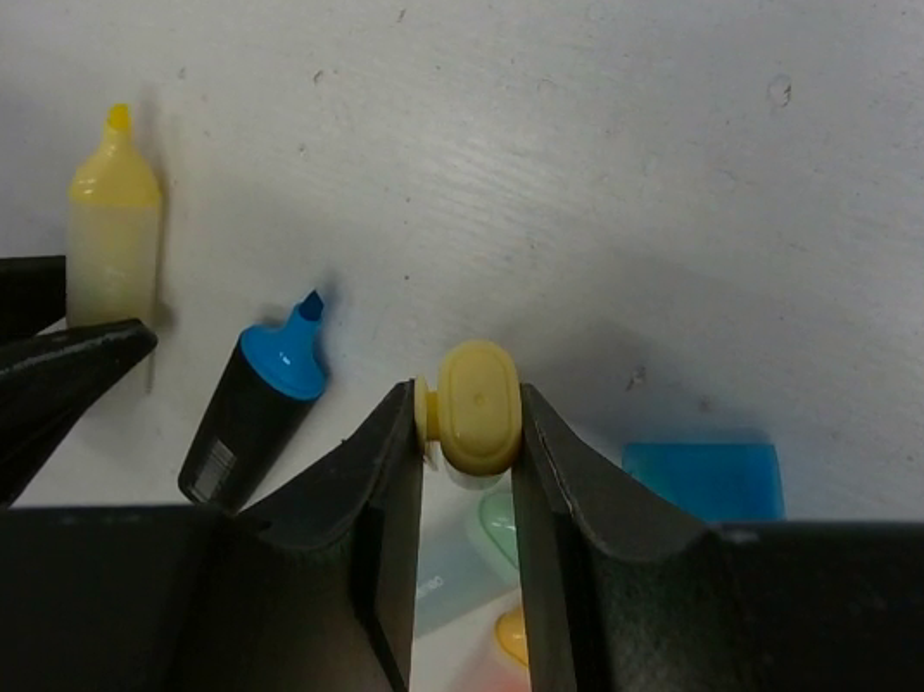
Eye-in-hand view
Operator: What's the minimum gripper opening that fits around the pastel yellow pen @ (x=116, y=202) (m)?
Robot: 0.02m
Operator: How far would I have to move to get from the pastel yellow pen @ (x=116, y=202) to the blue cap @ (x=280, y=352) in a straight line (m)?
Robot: 0.06m
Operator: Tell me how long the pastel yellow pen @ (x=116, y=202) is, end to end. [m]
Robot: 0.06m
